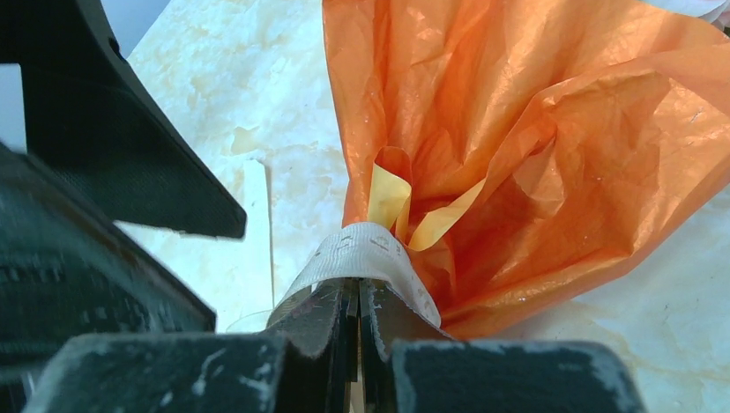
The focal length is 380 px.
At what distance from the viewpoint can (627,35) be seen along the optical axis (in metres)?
0.139

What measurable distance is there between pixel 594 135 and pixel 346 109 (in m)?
0.100

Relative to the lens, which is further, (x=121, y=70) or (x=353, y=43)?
(x=353, y=43)

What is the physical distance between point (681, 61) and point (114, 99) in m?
0.191

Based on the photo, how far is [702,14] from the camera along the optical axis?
144mm

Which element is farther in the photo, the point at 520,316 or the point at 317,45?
the point at 317,45

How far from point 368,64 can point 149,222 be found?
112mm

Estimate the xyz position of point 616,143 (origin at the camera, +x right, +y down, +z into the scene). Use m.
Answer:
(0.091, -0.023, 0.135)

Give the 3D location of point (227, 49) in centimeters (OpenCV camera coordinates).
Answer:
(-14.5, -16.6, 40.4)

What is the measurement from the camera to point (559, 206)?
0.154m

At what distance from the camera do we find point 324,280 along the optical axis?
0.106 meters

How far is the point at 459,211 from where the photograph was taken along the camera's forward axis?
129 mm

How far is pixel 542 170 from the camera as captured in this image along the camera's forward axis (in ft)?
0.521

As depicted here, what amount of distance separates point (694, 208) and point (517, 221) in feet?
0.199

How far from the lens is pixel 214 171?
33.4 cm

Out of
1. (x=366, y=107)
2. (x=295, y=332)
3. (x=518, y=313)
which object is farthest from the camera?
(x=366, y=107)

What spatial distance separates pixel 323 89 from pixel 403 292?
23.5 cm

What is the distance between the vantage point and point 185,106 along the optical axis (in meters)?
0.398

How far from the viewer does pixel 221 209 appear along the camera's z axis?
14.9 cm

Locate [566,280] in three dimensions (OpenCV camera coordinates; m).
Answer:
(0.069, 0.025, 0.128)

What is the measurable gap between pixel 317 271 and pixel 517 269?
89 mm

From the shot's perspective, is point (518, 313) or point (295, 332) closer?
point (295, 332)

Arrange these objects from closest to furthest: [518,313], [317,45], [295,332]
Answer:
[295,332]
[518,313]
[317,45]
